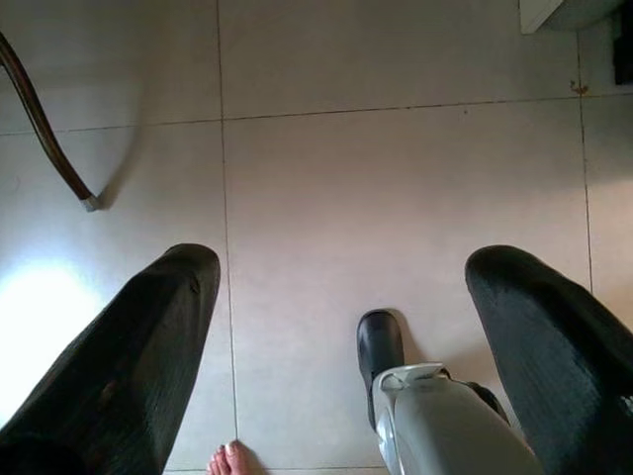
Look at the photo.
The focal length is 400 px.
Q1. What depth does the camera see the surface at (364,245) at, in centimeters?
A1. 62.1

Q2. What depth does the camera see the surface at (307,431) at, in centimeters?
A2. 62.6

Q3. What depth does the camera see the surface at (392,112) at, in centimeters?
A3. 61.9

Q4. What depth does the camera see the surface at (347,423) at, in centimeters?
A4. 62.4

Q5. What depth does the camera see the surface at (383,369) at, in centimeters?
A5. 55.4

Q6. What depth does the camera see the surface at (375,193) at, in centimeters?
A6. 61.9

